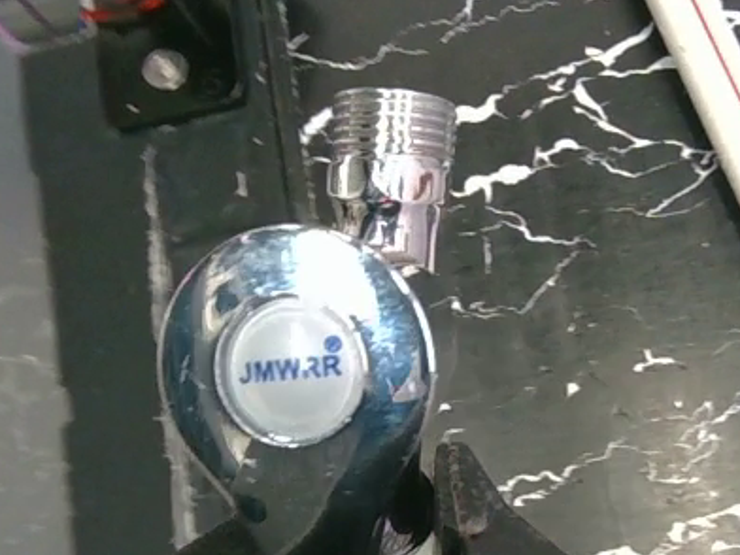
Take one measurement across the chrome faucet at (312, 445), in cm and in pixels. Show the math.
Physical size ≈ 2.5 cm
Opposite edges: (183, 438), (417, 452)
Size in pixels = √((417 − 183)² + (452 − 438)²) = 234 px
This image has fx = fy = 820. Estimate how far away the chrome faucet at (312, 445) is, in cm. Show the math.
Distance from the camera = focal length × physical size / size in pixels = 820 × 2.5 / 234 = 8.8 cm
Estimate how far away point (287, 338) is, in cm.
8.3
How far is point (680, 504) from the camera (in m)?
0.325
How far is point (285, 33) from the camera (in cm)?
38.2
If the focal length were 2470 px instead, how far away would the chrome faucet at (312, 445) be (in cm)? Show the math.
Distance from the camera = focal length × physical size / size in pixels = 2470 × 2.5 / 234 = 26.4 cm
